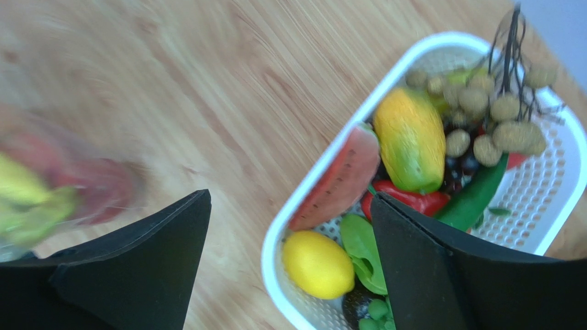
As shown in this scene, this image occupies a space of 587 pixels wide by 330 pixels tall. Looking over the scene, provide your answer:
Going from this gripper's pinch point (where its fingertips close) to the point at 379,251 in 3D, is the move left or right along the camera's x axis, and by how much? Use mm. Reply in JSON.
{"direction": "right", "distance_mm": 42}

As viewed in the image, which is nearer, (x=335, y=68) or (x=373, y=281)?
(x=373, y=281)

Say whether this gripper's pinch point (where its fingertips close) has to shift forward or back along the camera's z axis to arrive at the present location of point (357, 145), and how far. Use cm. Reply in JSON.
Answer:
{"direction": "forward", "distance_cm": 13.0}

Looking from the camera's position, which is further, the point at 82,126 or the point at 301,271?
the point at 82,126

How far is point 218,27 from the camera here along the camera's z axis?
1.268ft

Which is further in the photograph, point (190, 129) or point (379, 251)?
point (190, 129)

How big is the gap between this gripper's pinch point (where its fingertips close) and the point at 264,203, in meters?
0.231

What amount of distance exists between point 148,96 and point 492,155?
386mm

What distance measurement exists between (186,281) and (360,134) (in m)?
0.199

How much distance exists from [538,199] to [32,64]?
635mm

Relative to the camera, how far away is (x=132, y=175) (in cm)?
36.6

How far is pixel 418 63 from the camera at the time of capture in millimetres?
324

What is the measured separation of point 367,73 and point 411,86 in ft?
0.242

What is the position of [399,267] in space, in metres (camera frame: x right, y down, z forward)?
(0.041, 0.038, 0.109)

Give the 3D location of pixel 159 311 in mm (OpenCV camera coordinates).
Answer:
(-42, 48, 95)

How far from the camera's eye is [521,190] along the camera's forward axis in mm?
363

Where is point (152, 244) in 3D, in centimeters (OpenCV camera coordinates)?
(-4.2, 2.5, 9.0)

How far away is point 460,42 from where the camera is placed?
0.311m

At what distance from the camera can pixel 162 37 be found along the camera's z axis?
0.381 metres

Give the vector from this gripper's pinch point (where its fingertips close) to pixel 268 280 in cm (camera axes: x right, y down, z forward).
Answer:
(-1.9, 9.6, 13.6)

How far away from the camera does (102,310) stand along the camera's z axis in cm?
6.7

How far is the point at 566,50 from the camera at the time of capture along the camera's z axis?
41.4 cm

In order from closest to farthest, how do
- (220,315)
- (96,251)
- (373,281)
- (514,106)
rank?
(96,251) → (514,106) → (373,281) → (220,315)

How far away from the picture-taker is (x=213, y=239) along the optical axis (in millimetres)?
370

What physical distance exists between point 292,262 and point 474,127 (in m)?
0.229

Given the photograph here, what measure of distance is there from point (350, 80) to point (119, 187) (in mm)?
311

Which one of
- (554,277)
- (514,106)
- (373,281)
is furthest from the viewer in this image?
(373,281)
